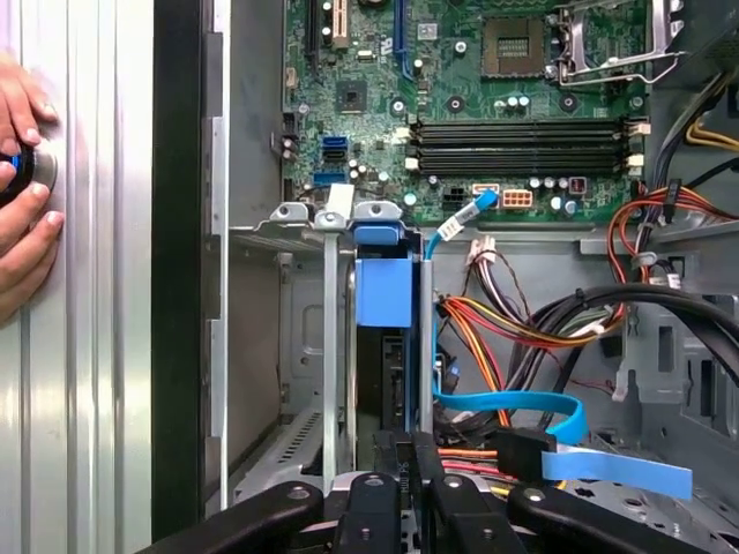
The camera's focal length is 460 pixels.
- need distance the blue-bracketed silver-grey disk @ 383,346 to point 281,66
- About 23.9 cm
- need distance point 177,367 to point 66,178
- About 27.9 cm
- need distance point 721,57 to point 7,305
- About 50.6 cm
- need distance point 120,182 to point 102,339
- About 12.4 cm
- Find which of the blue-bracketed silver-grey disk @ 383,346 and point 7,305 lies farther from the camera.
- Point 7,305
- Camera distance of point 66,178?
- About 35.7 cm
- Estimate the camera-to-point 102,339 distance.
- About 35.5 cm
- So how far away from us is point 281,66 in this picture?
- About 32.3 cm
